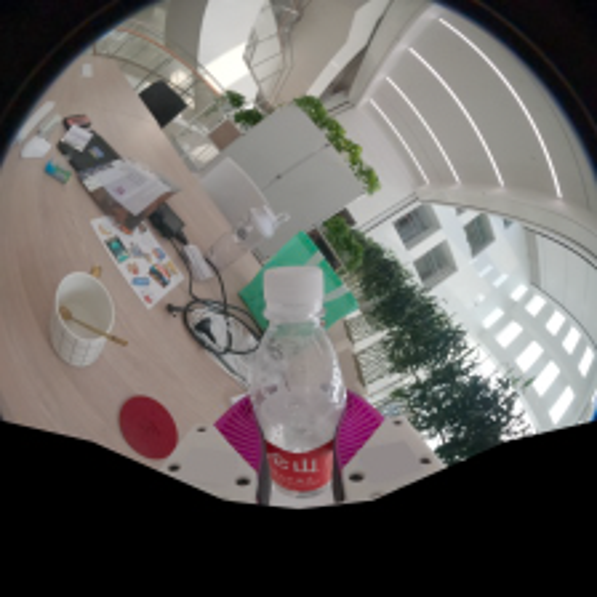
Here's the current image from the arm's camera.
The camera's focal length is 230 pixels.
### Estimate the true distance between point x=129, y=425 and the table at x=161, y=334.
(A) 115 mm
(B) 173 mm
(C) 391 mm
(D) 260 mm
B

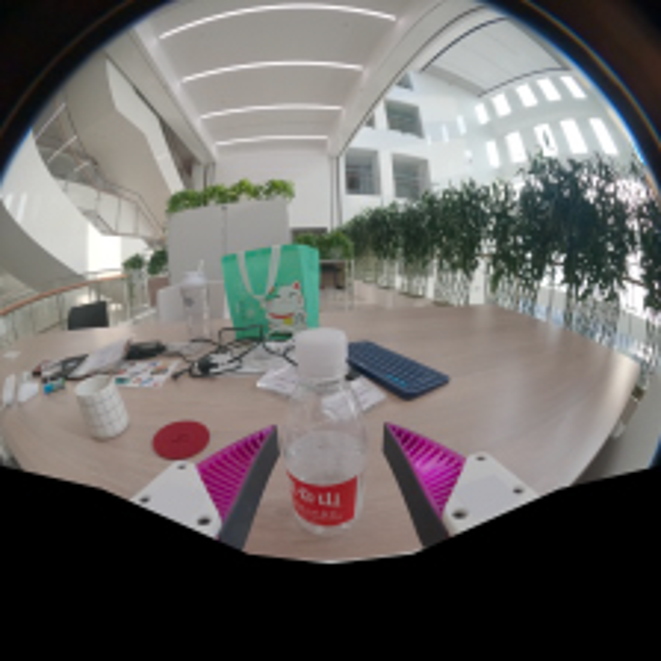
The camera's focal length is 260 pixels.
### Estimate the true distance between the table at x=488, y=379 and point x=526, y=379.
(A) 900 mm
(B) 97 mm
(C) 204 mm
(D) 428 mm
B

